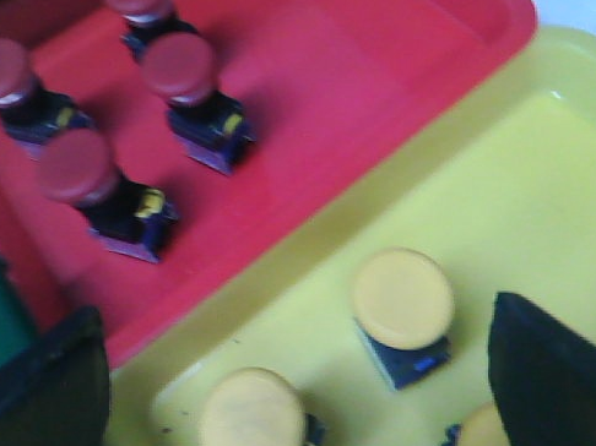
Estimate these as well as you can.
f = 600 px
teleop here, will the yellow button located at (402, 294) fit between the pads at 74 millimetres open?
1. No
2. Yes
2
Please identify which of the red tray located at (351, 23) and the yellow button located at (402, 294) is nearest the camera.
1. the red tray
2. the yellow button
2
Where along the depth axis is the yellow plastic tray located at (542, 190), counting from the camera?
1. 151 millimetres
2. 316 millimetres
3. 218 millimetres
2
